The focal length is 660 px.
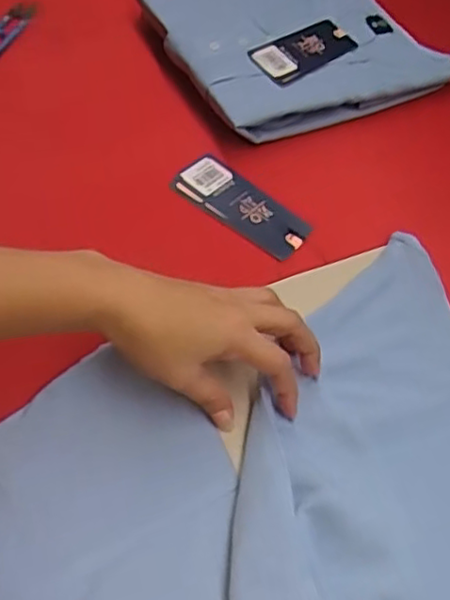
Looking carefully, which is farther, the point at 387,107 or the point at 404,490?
the point at 387,107

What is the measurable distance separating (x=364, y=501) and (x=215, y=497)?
0.091 meters

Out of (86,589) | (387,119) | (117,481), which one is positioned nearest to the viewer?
(86,589)

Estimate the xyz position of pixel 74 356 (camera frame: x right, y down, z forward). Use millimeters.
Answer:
(-100, 37, 449)

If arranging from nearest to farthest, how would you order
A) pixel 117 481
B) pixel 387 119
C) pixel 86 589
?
pixel 86 589 < pixel 117 481 < pixel 387 119

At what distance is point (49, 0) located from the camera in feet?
2.184

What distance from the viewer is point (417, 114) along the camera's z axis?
2.054ft

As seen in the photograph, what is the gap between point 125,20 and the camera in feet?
2.287

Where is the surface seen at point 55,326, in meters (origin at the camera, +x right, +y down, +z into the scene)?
(-0.096, 0.015, 0.380)

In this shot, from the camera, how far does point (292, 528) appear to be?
1.292 ft

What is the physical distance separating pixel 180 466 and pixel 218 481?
0.085 ft

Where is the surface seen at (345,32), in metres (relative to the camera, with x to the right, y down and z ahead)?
(0.122, -0.273, 0.655)

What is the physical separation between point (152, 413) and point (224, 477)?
63 millimetres

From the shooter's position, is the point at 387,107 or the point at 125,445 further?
the point at 387,107

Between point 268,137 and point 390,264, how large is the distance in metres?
0.164

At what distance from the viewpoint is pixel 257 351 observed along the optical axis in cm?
41.1

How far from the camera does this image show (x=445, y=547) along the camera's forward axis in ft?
1.323

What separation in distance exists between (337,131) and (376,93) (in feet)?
0.197

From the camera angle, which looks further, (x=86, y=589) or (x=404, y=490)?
(x=404, y=490)

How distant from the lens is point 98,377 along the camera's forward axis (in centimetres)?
44.6

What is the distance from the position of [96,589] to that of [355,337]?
0.233 meters

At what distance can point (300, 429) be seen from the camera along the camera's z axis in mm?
434

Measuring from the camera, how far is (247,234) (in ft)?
1.783
